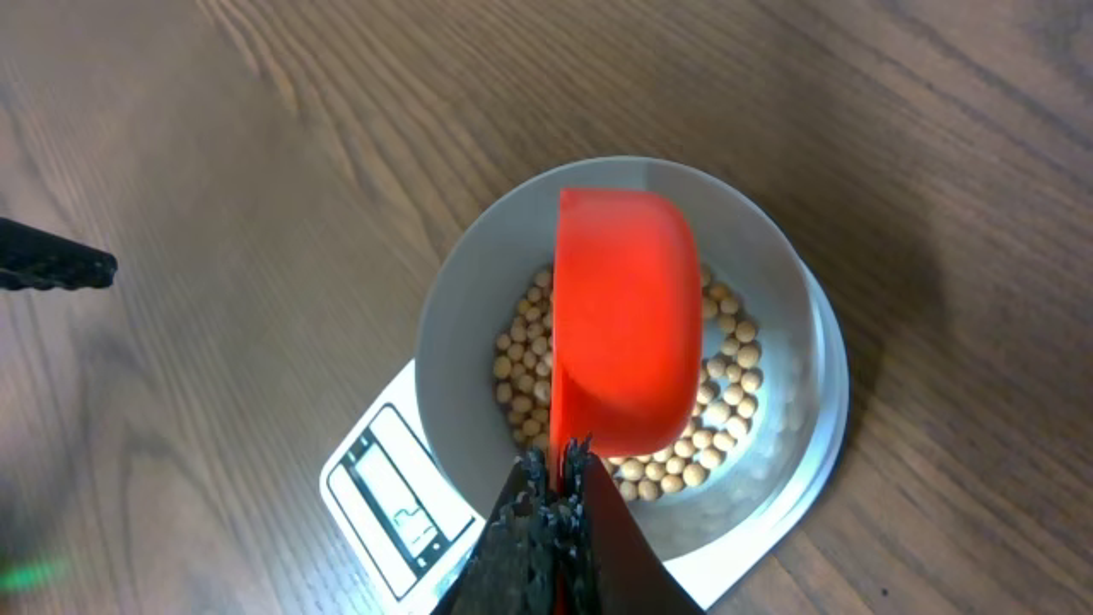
**Question:** What's the minimum gripper opening that fits around the red-orange plastic scoop, in cm?
**Answer:** It's about 3.0 cm across.

**Question:** The red-orange plastic scoop — how long is it, in cm?
**Answer:** It's about 5.6 cm long.

**Question:** Work out how far the scale located at (x=412, y=527) is from the camera's viewpoint. (in cm)
**Answer:** Estimated at 23.8 cm.

